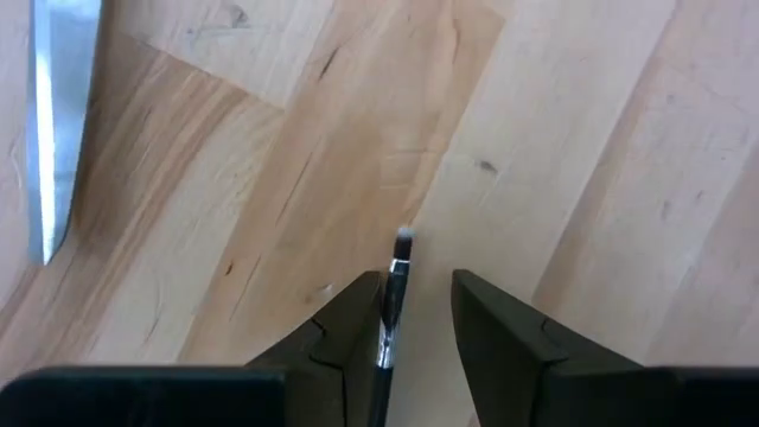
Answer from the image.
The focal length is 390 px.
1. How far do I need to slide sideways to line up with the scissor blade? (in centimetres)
left: 7.9 cm
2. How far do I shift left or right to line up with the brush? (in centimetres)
left: 0.8 cm
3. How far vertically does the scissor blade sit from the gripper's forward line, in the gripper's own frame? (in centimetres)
up: 4.9 cm
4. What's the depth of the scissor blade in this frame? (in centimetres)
8.1 cm
